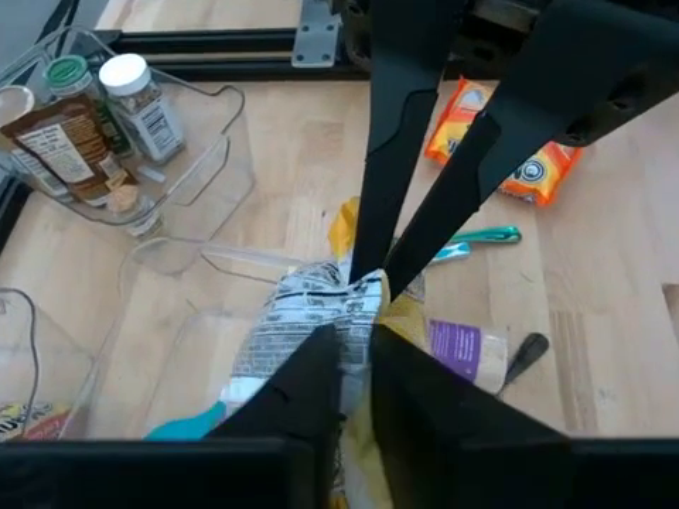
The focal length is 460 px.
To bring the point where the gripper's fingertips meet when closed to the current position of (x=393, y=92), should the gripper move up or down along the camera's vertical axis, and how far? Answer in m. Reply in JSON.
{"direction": "up", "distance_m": 0.057}

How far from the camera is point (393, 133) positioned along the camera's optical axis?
10.9 centimetres

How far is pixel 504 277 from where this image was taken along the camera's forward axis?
0.41 meters

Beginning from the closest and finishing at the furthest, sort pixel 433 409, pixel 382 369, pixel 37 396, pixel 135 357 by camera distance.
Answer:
pixel 433 409 < pixel 382 369 < pixel 37 396 < pixel 135 357

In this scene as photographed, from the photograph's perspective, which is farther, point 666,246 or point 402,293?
point 666,246

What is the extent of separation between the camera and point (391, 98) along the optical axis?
0.11 meters

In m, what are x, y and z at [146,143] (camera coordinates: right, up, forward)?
(-0.198, 0.114, 0.455)

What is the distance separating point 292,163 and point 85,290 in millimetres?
244

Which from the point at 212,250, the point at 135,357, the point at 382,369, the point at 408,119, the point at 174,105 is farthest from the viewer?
the point at 174,105

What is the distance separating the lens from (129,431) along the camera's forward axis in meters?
0.36

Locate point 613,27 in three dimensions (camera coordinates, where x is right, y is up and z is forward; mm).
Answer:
(54, 45, 95)

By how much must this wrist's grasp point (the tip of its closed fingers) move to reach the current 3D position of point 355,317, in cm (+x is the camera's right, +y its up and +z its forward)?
(0.2, 0.5, 0.2)

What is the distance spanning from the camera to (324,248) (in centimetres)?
43.5

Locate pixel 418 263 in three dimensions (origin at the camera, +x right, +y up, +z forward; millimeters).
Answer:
(19, -2, 118)

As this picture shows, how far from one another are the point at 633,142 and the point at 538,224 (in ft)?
0.47

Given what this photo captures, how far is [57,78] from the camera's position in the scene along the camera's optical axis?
0.40 m

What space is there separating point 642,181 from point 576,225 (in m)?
0.09

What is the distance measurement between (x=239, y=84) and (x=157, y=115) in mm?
137

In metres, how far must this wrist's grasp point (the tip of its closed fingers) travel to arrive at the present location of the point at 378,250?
0.02

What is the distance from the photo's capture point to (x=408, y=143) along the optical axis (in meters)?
0.11

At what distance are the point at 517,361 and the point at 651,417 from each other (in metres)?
0.10

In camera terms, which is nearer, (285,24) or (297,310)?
(297,310)

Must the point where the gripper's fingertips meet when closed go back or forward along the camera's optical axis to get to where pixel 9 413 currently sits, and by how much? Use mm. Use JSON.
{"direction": "forward", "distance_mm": 202}

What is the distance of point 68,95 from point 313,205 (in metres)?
0.24

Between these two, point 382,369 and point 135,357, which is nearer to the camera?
point 382,369

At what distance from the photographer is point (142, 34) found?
0.57 meters

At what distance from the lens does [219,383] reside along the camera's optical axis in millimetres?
375
